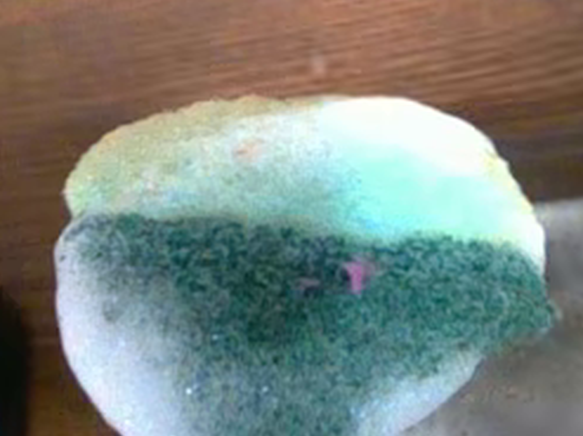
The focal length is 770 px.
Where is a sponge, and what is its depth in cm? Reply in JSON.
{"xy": [298, 253], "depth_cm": 7.4}
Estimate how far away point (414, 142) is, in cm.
8.3
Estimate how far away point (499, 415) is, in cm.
16.4
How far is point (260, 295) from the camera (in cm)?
7.3
